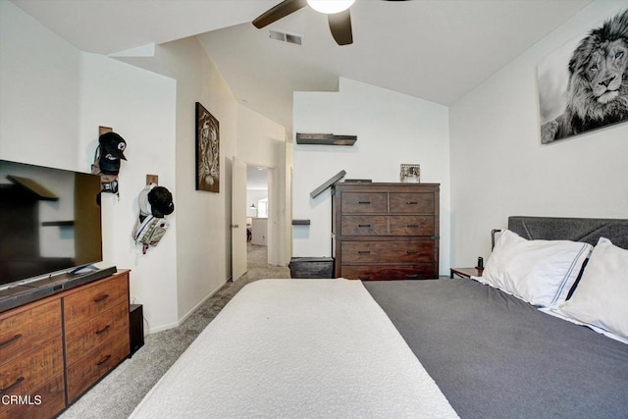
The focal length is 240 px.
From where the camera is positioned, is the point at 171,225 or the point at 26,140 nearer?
the point at 26,140

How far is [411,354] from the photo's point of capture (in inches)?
31.1

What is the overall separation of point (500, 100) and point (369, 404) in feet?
9.07

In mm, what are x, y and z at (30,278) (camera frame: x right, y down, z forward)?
(-1615, 392, 1370)

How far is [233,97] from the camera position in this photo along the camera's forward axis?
13.8 ft

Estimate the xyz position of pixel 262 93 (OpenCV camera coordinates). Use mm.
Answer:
(-822, -1847, 3830)

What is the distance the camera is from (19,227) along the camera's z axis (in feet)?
4.37

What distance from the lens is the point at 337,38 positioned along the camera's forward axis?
1.74m

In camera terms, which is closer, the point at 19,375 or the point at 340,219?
the point at 19,375

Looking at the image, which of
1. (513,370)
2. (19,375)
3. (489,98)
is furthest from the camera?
(489,98)

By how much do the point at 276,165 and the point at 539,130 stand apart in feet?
13.6

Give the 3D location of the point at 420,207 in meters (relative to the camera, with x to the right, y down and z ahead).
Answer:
(1.14, -0.02, 2.57)

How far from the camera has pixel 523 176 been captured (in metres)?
2.03

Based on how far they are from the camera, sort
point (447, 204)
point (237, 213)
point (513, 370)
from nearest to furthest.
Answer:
point (513, 370), point (447, 204), point (237, 213)

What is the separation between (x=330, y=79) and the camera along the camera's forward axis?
3.24 m

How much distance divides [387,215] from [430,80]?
5.32 ft

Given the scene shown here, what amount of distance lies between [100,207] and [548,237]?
331cm

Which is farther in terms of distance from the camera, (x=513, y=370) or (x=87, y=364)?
(x=87, y=364)

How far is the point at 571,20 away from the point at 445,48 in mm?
800

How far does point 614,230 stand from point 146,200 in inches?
131

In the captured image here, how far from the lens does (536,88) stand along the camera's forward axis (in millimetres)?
1906

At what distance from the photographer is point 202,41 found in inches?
115

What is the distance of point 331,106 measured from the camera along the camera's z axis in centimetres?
309
